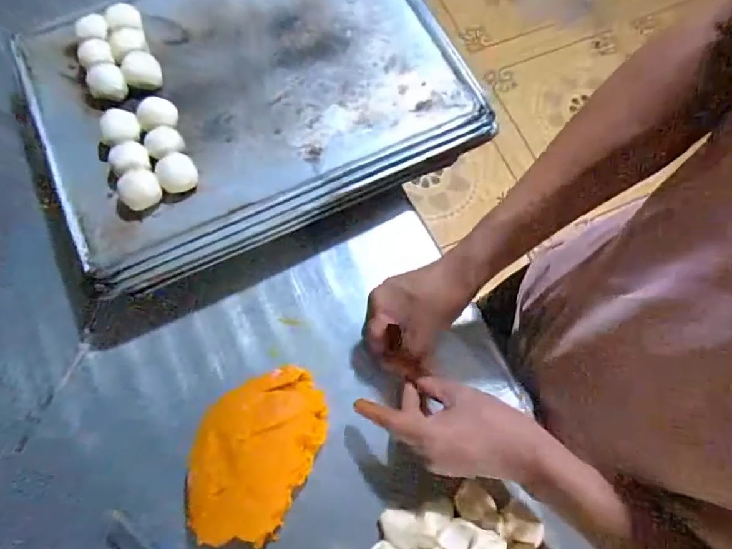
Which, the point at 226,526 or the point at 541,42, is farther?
the point at 541,42

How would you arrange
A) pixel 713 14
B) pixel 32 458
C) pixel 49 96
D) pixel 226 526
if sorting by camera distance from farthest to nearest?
pixel 713 14, pixel 49 96, pixel 32 458, pixel 226 526

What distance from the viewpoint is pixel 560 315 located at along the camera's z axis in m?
0.50

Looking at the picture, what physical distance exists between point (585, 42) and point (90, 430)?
1781mm

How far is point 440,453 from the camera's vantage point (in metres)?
0.42

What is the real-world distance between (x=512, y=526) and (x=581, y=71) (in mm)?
1613

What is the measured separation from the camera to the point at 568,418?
44.5 centimetres

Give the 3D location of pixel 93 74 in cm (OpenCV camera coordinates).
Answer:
(-29.5, -21.7, 52.6)

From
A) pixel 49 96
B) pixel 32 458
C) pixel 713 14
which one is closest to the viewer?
pixel 32 458

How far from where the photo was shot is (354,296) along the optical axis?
0.55 metres

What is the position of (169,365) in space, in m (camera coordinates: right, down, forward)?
(-0.213, 0.099, 0.526)

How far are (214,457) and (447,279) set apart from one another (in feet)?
0.89

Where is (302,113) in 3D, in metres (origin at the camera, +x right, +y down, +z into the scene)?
(-0.071, -0.179, 0.540)

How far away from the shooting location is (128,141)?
1.618 feet

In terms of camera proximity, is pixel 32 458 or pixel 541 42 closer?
pixel 32 458

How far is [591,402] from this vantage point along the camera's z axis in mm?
407

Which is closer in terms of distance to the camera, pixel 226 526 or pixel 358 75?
pixel 226 526

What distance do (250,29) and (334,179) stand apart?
22.8 cm

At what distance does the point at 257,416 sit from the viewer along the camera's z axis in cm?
45.8

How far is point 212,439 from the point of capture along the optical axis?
46.3 cm

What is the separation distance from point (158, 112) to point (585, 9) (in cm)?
165.0

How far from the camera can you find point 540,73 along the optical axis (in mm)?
1623

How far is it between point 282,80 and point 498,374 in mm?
409
